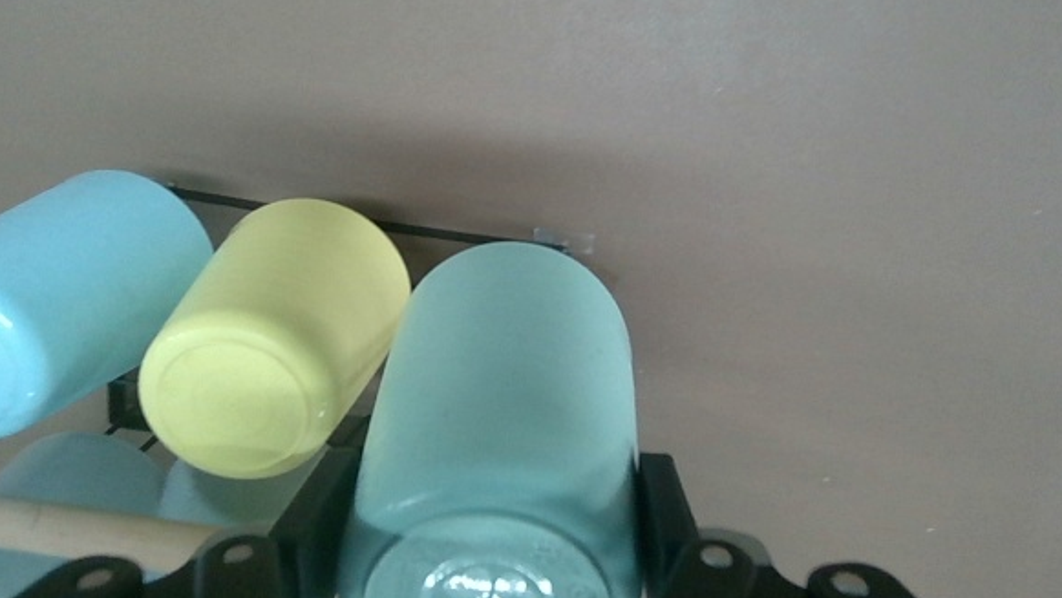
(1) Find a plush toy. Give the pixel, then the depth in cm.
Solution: I can't answer that: there isn't a plush toy in the photo.
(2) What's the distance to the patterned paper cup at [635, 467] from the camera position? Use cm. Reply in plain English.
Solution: I don't see the patterned paper cup anywhere in the frame.
